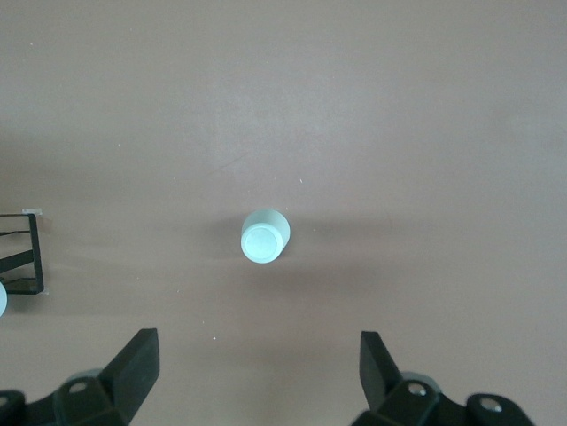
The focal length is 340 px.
range to the point at (x=39, y=249) (cm): 55.2
depth of the point at (x=70, y=371) (cm): 58.4
the point at (x=440, y=50) camera distance (cm): 50.2
the point at (x=440, y=50) to the point at (x=483, y=279) straight line (cm): 36.3
the point at (x=433, y=211) depth (from camera) (cm): 53.7
the point at (x=192, y=267) z distance from camera (cm): 55.5
real distance the point at (x=192, y=267) to the point at (x=433, y=211) (cm): 39.4
lens-to-point at (x=483, y=279) distance (cm): 55.2
